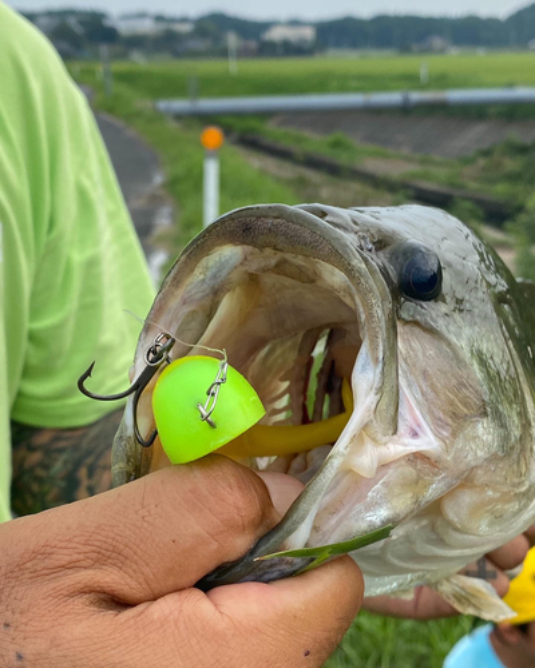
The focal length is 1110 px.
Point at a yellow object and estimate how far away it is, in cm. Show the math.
Location: (290, 434)
Edges: (222, 453), (349, 416)
Size in pixels = sqrt((349 - 222)^2 + (453 - 416)^2) = 132 px
True size: about 4.0 cm
Distance = focal length * true size / size in pixels = 1110 * 4.0 / 132 = 33.6 cm
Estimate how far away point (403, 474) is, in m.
0.316
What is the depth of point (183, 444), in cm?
29.9
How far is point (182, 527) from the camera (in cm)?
30.1
